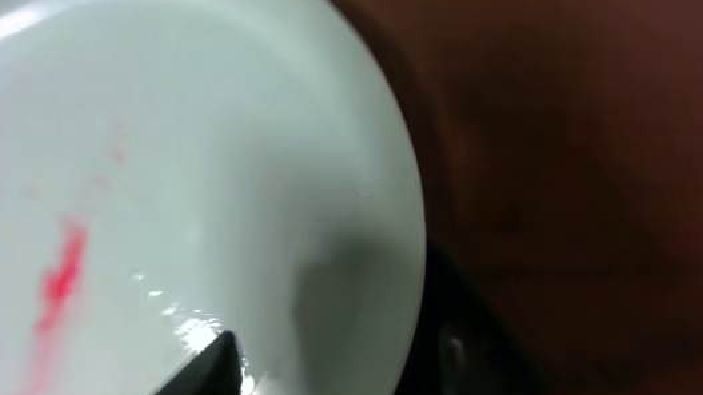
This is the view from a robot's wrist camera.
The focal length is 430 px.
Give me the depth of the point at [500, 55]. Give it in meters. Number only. 0.183
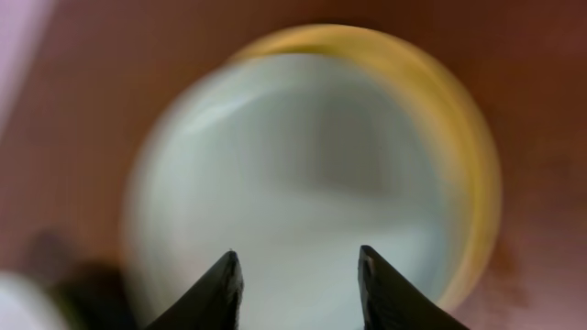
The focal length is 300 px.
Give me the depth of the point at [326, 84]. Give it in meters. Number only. 0.184
